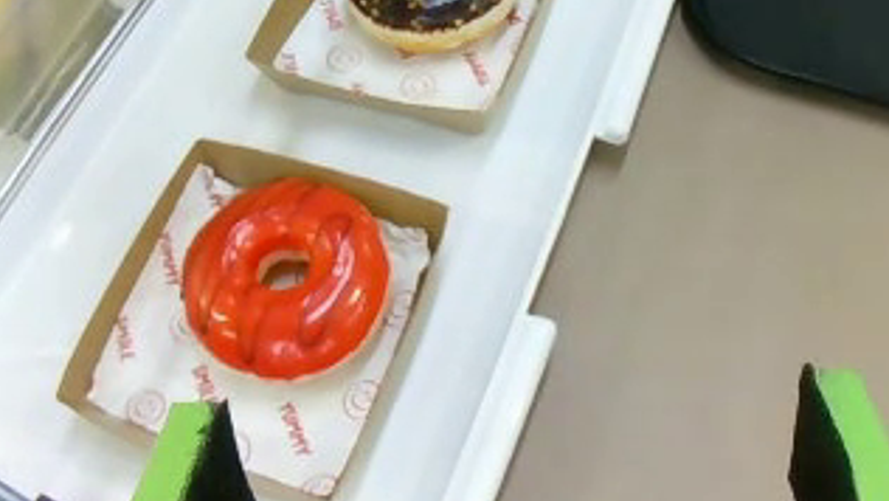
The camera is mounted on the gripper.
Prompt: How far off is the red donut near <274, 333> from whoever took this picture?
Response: 0.413 m

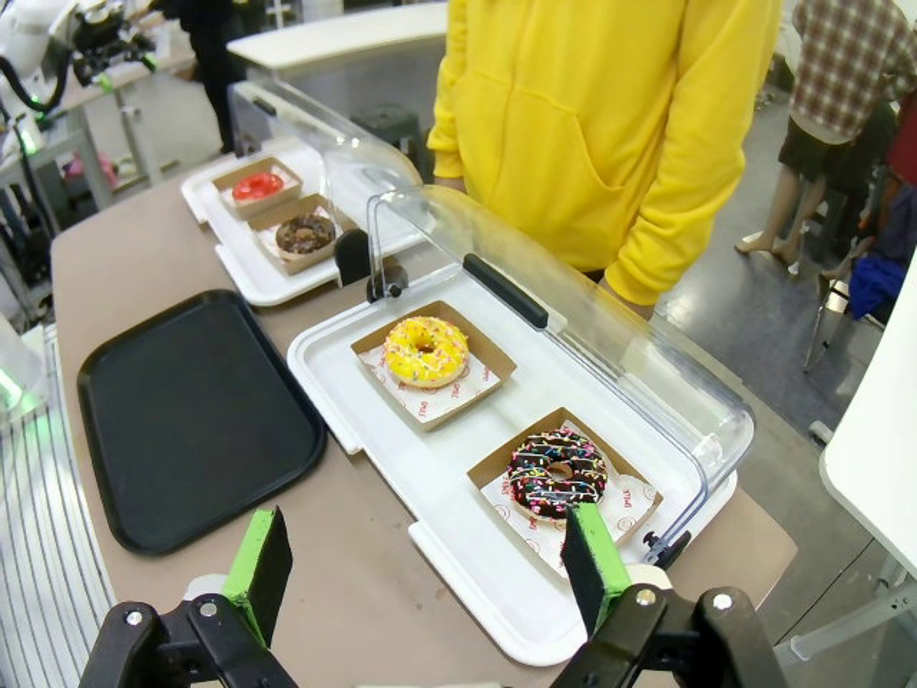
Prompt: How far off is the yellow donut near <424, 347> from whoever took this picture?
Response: 0.601 m

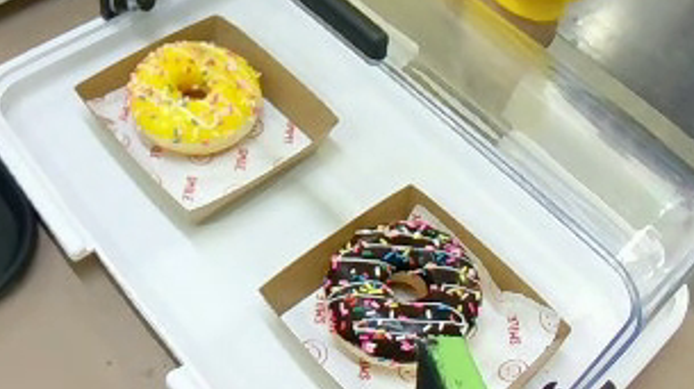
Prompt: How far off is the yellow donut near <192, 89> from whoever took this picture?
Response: 0.601 m

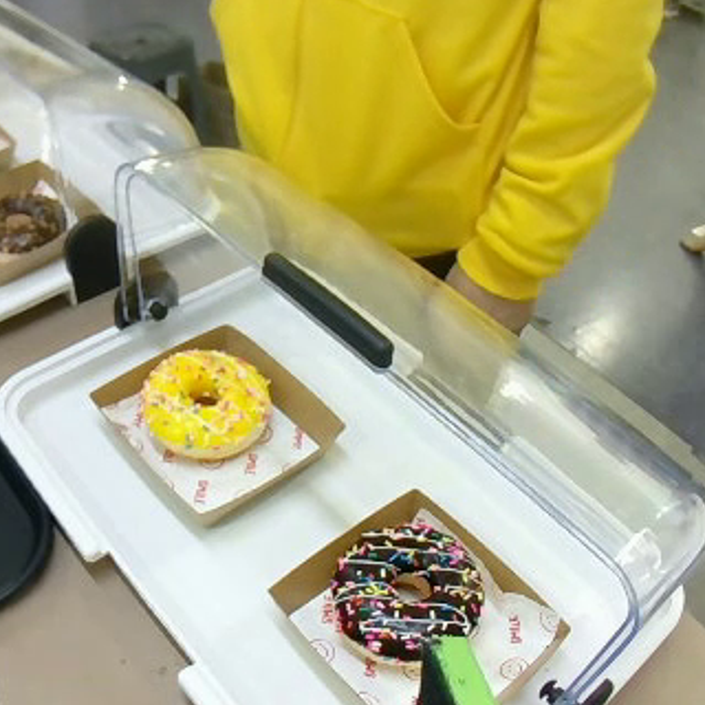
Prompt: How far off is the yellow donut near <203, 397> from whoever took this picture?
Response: 0.601 m

